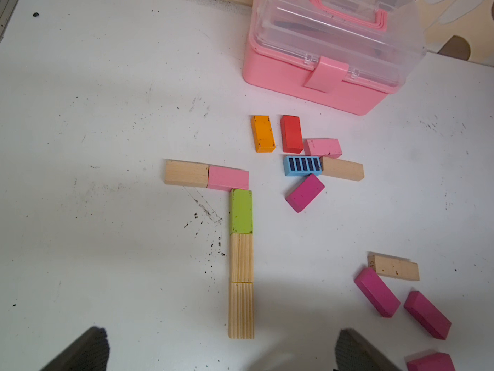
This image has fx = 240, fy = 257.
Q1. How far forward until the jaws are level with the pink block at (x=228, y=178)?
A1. 256 mm

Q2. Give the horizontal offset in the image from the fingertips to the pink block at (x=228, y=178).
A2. 8 mm right

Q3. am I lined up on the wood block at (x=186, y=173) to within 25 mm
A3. no

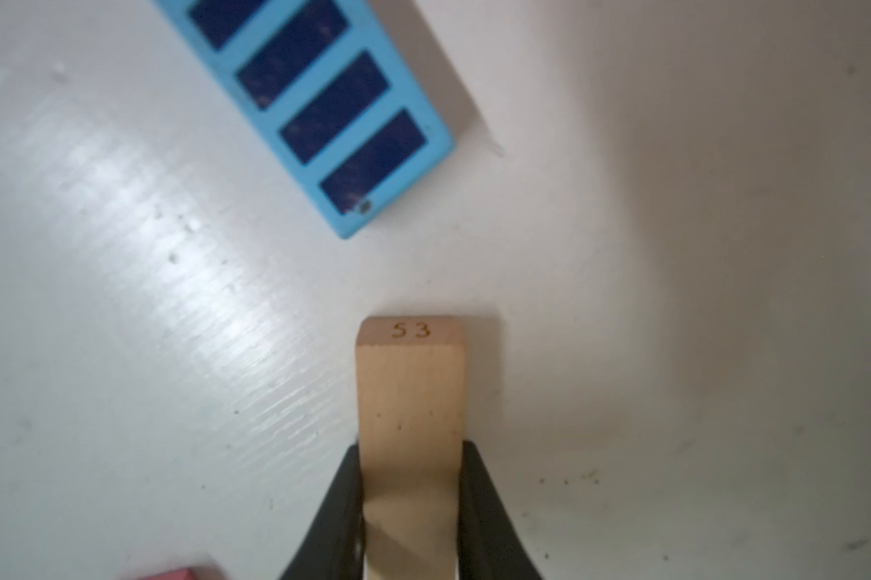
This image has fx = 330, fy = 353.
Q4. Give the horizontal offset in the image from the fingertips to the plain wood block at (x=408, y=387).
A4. 1 mm right

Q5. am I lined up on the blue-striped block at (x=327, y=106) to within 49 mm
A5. no

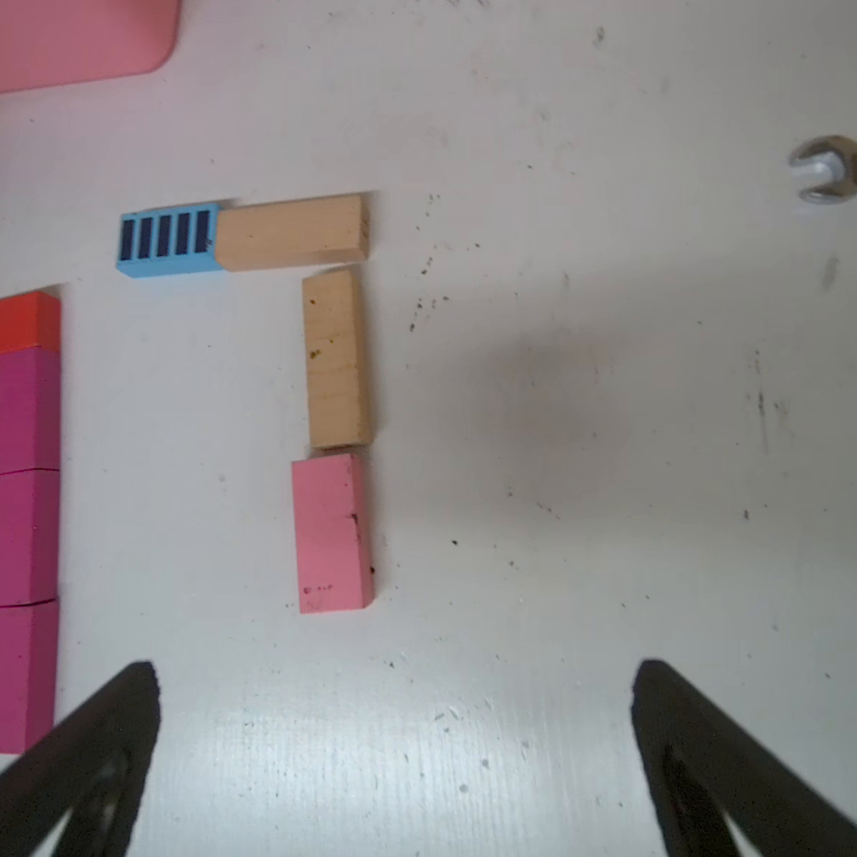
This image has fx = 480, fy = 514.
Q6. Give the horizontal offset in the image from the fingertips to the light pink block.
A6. 24 mm left

